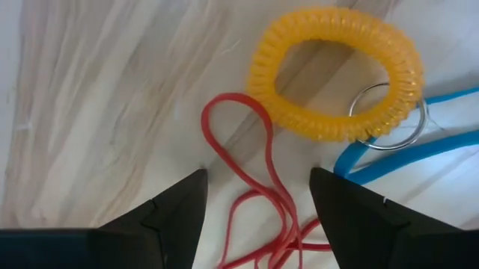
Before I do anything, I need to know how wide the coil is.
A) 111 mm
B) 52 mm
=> B) 52 mm
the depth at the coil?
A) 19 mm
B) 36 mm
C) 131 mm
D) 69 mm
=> D) 69 mm
